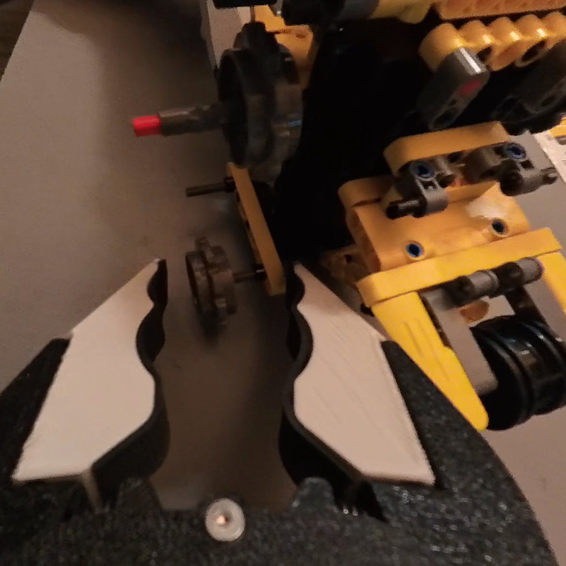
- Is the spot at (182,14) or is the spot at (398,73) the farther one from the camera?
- My answer is the spot at (182,14).
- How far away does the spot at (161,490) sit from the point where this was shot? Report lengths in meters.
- The depth is 0.132m.
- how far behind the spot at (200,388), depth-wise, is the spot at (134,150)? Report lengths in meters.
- It's 0.042m deeper.
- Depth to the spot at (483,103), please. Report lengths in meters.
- I'd estimate 0.113m.
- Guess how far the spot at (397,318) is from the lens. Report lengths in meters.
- About 0.103m.
